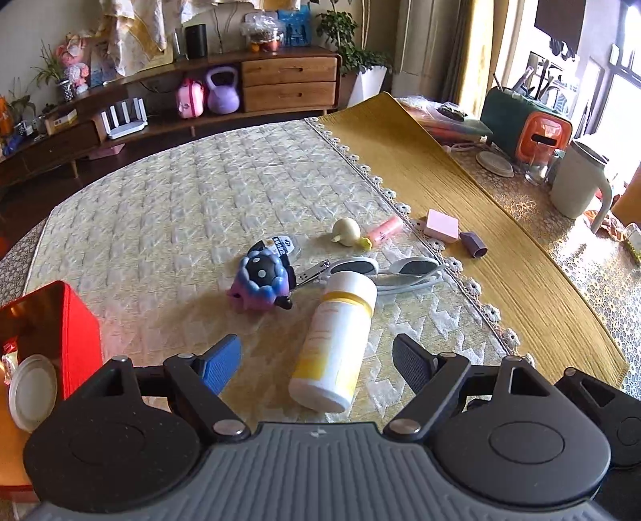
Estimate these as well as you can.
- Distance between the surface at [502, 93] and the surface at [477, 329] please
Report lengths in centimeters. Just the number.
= 52.1
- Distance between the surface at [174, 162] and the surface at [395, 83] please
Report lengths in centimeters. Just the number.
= 158.4
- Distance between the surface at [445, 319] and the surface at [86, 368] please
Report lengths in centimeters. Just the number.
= 32.0
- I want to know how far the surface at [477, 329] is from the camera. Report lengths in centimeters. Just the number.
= 25.6
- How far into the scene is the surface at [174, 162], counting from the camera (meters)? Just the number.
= 0.439
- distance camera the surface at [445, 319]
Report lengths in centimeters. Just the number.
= 26.4
